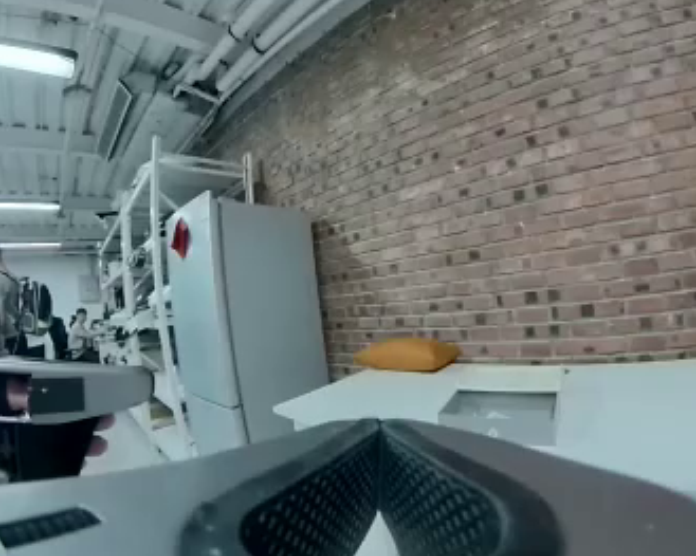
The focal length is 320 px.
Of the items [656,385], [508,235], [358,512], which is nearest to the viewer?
[358,512]

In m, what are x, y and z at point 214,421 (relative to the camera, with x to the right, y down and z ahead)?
(-0.586, 0.626, 1.297)

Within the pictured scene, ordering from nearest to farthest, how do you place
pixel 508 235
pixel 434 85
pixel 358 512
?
pixel 358 512 < pixel 508 235 < pixel 434 85

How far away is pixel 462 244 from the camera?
114.8 cm

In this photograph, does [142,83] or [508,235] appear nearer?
[508,235]

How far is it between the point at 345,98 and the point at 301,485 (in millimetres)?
1735

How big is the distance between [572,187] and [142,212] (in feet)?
9.15

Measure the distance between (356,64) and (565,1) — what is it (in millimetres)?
1007

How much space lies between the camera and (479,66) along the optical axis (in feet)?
3.40

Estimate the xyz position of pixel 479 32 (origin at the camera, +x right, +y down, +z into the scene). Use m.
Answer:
(0.508, -0.982, 1.019)

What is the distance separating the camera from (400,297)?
1350 millimetres

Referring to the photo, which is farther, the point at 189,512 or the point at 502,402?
the point at 502,402

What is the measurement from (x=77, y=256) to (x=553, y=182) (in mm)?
5824

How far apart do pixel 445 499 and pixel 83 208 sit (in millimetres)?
5858

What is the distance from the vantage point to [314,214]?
5.578 ft

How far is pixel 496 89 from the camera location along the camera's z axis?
1.01m

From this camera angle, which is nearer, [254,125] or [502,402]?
[502,402]

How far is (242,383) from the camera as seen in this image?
123.3 centimetres

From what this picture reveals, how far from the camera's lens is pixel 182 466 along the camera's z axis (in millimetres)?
74

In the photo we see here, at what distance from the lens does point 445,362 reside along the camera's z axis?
3.684 ft

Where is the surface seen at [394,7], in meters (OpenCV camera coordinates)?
(0.207, -1.335, 1.277)

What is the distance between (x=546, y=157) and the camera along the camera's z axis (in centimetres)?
91.4

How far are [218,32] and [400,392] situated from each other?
2464 mm
